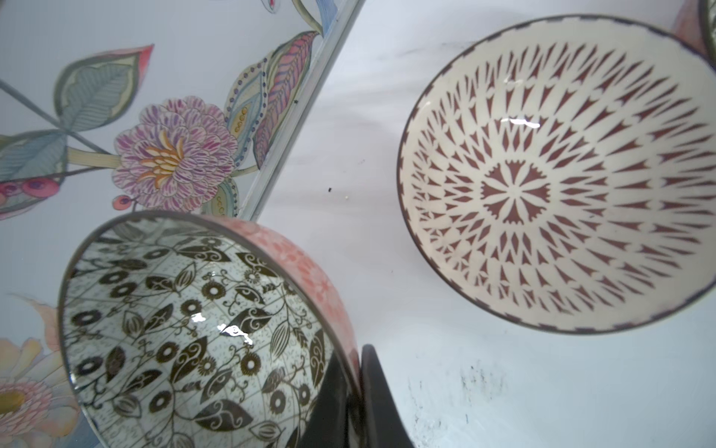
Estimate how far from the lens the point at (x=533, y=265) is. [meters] 0.123 meters
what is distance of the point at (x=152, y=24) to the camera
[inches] 6.1 inches
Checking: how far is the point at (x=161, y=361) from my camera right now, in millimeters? 116 millimeters
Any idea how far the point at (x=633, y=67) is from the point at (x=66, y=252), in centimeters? 31.5 centimeters
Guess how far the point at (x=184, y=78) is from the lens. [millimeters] 180 millimeters
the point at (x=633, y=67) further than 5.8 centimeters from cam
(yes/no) Yes
